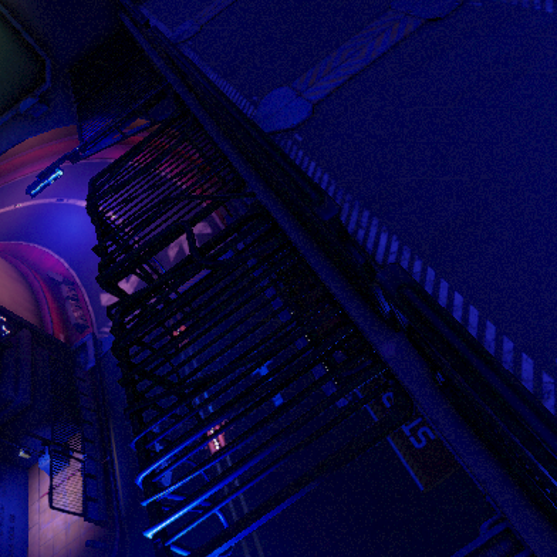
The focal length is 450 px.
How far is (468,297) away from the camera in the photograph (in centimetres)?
323

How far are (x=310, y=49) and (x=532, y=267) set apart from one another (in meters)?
4.63

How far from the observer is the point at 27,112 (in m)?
12.5

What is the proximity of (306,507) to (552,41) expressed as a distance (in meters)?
15.4

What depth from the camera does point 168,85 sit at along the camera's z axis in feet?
25.3

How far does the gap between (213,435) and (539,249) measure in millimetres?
2840

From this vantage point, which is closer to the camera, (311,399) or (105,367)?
(311,399)

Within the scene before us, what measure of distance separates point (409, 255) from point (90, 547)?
799 inches

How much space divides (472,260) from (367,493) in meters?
13.9

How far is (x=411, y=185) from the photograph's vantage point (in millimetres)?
4022

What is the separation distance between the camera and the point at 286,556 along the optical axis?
1540 centimetres

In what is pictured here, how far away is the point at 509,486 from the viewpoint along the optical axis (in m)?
2.43

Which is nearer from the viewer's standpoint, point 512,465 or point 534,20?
point 512,465

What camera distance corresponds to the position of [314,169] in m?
4.74

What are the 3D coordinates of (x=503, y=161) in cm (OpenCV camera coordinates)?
(183, -97, 372)

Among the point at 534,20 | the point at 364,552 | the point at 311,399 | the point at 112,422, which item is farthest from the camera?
the point at 112,422

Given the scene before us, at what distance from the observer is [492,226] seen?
11.3 ft

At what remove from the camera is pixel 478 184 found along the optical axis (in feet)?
12.2

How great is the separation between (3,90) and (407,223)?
12.9m

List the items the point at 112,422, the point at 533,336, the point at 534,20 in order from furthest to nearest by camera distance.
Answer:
the point at 112,422 → the point at 534,20 → the point at 533,336

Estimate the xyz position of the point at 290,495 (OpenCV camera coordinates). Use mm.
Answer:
(77, 1487, 3271)

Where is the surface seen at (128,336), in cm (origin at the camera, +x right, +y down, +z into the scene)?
(-161, 60, 486)
